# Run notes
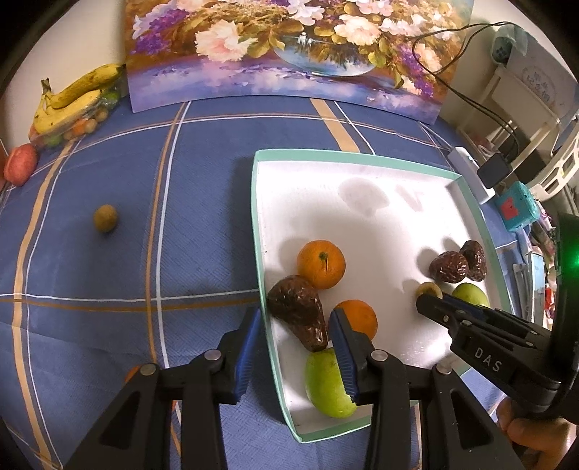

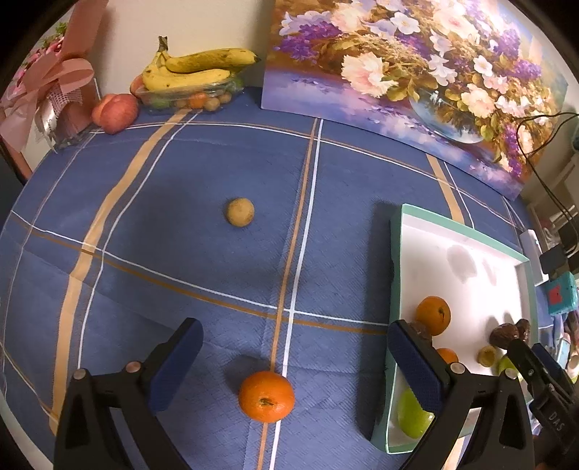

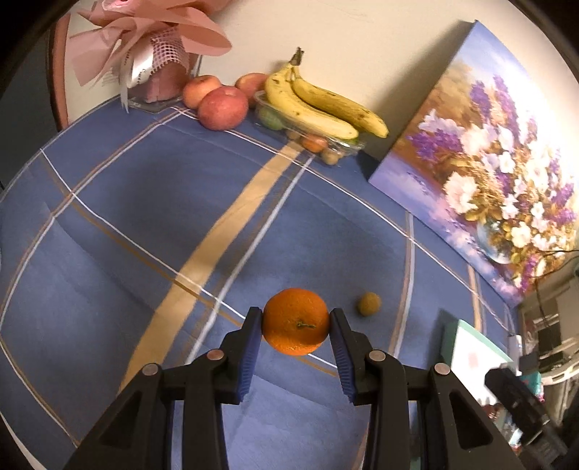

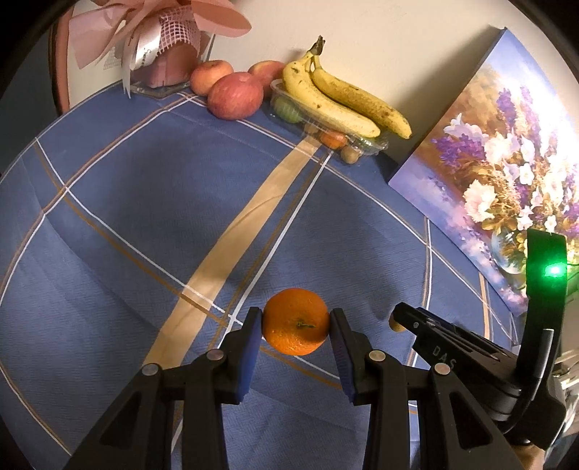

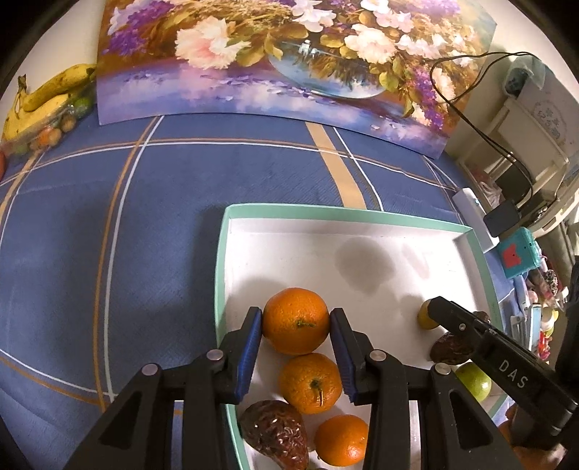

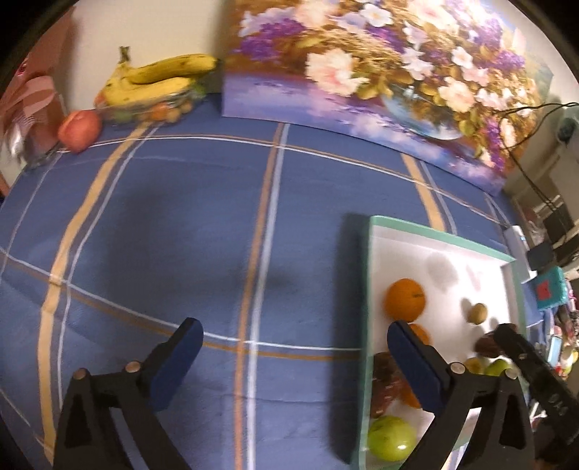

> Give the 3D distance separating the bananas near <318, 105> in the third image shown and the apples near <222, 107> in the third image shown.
Estimated: 14.9 cm.
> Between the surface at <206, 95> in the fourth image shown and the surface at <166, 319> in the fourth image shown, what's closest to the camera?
The surface at <166, 319> in the fourth image shown is closest.
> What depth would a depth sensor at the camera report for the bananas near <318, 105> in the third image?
Approximately 29.3 cm.
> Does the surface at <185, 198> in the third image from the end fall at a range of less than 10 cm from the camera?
No
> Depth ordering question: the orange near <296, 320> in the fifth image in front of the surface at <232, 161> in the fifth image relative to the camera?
Yes
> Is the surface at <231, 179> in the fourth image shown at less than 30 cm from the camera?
Yes
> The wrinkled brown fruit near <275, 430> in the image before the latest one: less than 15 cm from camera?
Yes
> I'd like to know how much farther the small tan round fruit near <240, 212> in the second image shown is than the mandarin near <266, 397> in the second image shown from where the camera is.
The small tan round fruit near <240, 212> in the second image shown sits 6.8 cm further back.
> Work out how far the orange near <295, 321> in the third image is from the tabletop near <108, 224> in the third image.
approx 21.1 cm
